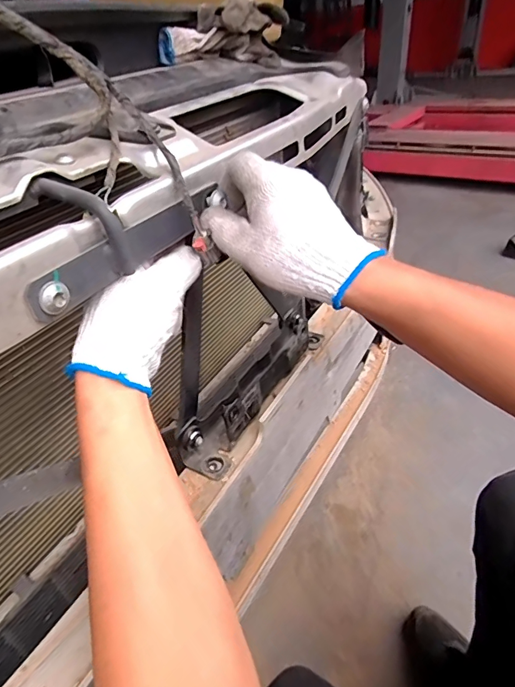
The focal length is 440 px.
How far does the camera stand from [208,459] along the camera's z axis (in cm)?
37.8

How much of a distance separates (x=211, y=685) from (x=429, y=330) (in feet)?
0.782

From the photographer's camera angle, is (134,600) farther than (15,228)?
No

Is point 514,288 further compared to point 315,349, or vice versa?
point 514,288

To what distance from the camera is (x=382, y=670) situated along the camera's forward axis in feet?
2.607

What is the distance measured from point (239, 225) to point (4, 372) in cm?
23.3

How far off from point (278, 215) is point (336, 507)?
2.969 feet

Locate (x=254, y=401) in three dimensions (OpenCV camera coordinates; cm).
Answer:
(-0.3, 5.2, 39.6)

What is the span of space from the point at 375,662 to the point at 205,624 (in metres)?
0.739

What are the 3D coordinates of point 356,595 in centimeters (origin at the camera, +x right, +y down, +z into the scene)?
(19.7, 49.9, 89.3)

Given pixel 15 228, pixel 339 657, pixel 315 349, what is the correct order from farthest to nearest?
pixel 339 657, pixel 315 349, pixel 15 228

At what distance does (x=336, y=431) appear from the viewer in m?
0.666

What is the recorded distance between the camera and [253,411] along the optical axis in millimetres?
400

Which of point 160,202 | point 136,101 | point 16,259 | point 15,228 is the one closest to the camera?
point 16,259

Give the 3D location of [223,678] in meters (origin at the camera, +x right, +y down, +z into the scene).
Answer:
(-0.017, 0.171, 0.229)

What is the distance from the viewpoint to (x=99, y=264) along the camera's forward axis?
10.46 inches

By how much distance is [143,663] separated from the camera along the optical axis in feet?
0.714

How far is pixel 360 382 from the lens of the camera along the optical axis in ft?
2.404

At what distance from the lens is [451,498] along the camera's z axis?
3.493 ft

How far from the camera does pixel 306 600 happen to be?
2.919ft

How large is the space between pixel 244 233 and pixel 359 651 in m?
0.839

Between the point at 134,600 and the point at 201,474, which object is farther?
the point at 201,474

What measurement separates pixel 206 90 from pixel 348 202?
280mm
